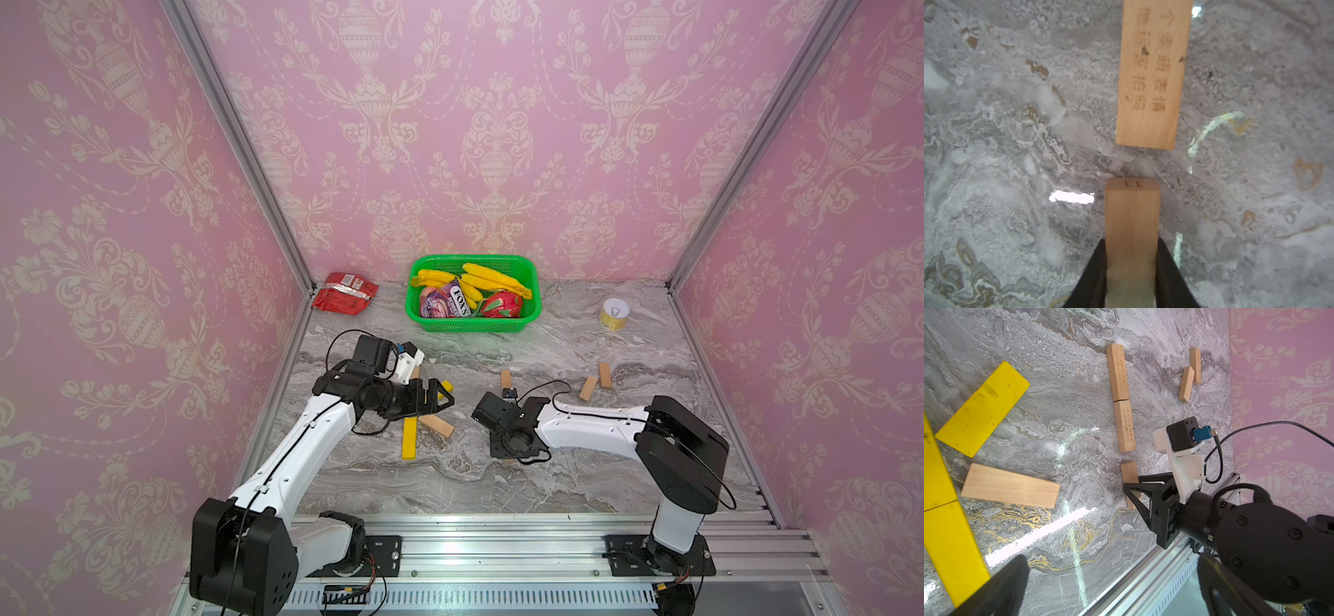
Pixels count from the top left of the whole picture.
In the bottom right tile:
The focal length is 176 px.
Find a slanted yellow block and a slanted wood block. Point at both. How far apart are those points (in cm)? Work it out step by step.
Slanted yellow block: at (981, 408), depth ≈ 16.2 cm
Slanted wood block: at (1011, 485), depth ≈ 18.0 cm
Gap in the image plane ≈ 7.1 cm
Depth gap = 18.0 - 16.2 = 1.8 cm
Straight-line distance = sqrt(gap in the image plane^2 + depth gap^2) = sqrt(7.1^2 + 1.8^2) = 7.3 cm
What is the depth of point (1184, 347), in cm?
40.6
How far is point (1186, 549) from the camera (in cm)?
44.6
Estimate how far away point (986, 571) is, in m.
0.17
